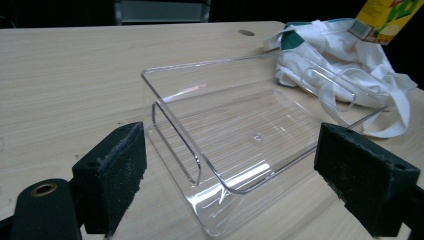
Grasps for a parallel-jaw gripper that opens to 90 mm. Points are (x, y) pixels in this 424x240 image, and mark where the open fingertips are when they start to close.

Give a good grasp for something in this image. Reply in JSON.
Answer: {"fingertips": [[146, 144], [197, 133]]}

